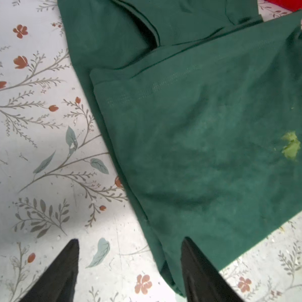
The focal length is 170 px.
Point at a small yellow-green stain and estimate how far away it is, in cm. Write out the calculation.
Position in the image: (291, 148)
Edges: (290, 159), (291, 131)
Apparent span = √((291 − 290)² + (159 − 131)²) = 28 px
Actual span ≈ 2.9 cm
Depth = focal length × actual span ÷ apparent span = 170 × 2.9 ÷ 28 = 17.6 cm
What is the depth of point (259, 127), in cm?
19.2
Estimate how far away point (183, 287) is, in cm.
15.4
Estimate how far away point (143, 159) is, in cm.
17.4
